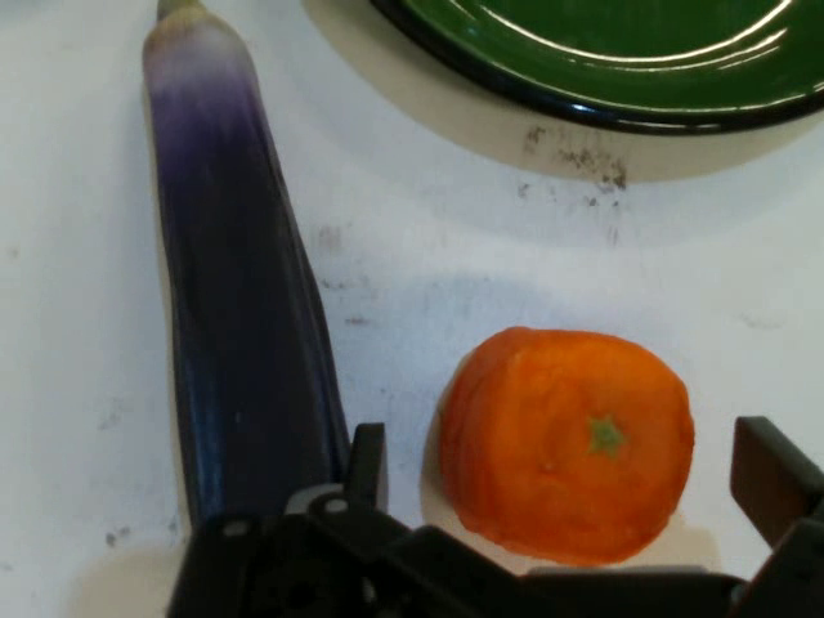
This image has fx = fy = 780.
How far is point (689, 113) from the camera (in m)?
0.217
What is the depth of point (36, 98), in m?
0.233
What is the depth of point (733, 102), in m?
0.224
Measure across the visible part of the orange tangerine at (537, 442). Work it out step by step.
Physical span ≈ 6.9 cm
Edges: (436, 428), (690, 464)
Span in pixels = √((690 − 436)² + (464 − 428)²) = 257 px
